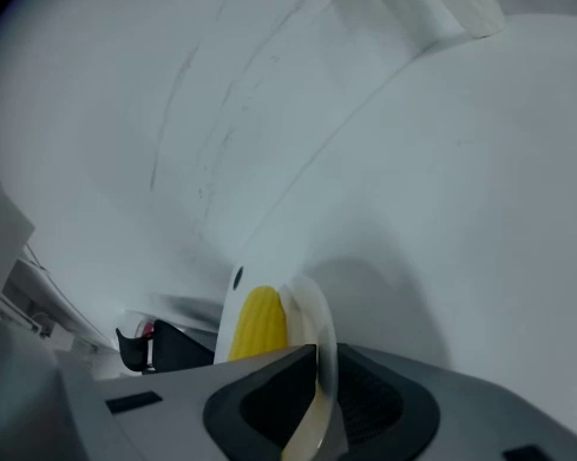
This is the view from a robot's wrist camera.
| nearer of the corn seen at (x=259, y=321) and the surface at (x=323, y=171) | corn seen at (x=259, y=321) |
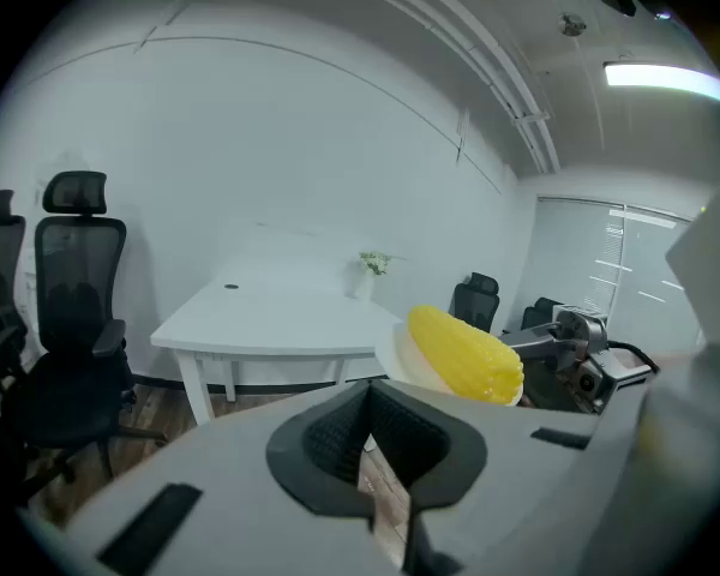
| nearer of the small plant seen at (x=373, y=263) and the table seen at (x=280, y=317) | table |
